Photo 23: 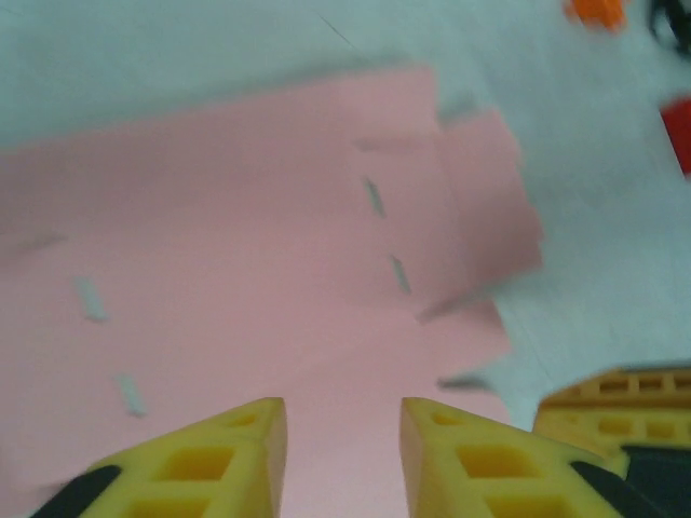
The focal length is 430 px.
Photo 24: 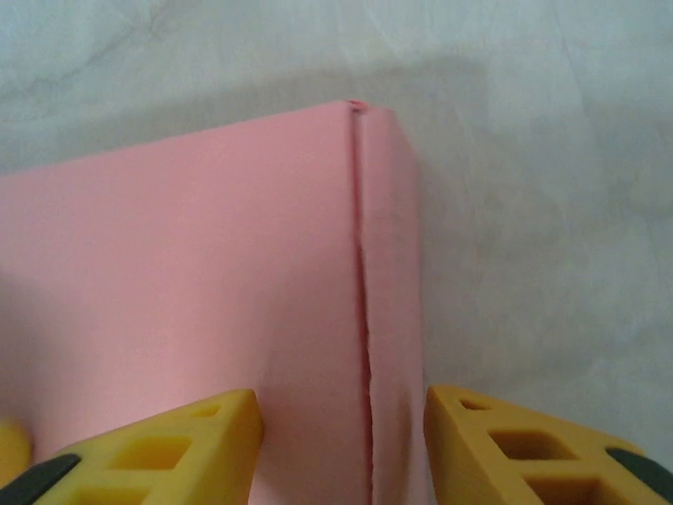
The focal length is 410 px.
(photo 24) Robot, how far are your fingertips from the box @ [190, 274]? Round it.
about 2 inches

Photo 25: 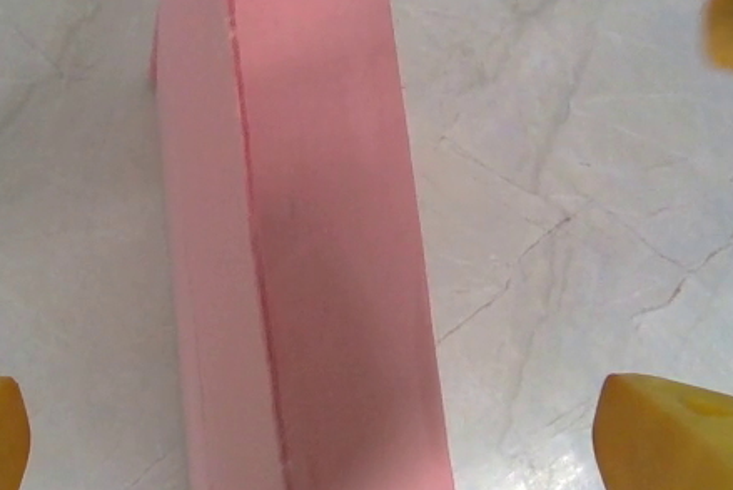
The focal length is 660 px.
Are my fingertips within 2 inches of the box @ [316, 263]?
yes

